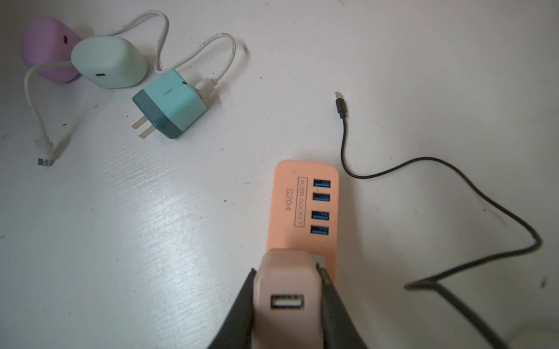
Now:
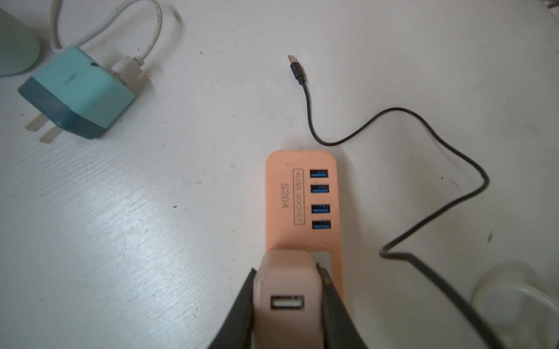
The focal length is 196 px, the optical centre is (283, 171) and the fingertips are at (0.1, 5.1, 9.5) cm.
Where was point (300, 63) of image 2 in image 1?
[345, 100]
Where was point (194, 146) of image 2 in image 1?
[246, 153]
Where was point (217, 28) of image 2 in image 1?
[275, 59]
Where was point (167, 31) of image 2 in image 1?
[237, 60]
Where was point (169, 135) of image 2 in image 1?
[227, 141]
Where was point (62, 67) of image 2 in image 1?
[163, 83]
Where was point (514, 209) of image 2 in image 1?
out of view
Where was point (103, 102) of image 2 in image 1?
[186, 111]
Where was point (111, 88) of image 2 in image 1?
[193, 101]
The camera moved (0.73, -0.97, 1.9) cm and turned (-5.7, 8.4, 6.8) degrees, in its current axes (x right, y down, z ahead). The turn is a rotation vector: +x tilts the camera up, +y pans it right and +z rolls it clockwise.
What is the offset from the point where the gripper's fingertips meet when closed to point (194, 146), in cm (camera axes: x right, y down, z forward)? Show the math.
In image 1: (246, 153)
Lens distortion: small
Without the rotation = (246, 153) rotated by (5.7, -8.4, -6.8) degrees = (211, 139)
Shift in x = 211 - 194 = 17 px
Pixels from centre = 211 - 283 = -72 px
Depth = (focal length * move right - pixels from centre * move ahead) / shift = (196 * 0.73 - (-72) * 1.9) / 17 = (143.08 - (-136.8)) / 17 = 279.88 / 17 = 16.5 cm
Right of the camera ~ -7.6 cm
Down from the camera ~ -1.9 cm
Offset = (right, down, depth) - fingertips = (-7.6, -1.9, 16.5) - (0.1, 5.1, 9.5) = (-7.7, -7.0, 7.0) cm
Between the fingers? no
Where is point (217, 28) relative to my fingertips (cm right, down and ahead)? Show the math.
In image 1: (275, 59)
Lens distortion: small, but non-square pixels can throw off triangulation
Estimated depth ~ 17.3 cm
Right of the camera ~ -6.0 cm
Down from the camera ~ -11.8 cm
Offset = (right, down, depth) - fingertips = (-6.0, -11.8, 17.3) - (0.1, 5.1, 9.5) = (-6.1, -16.9, 7.8) cm
Between the fingers? no
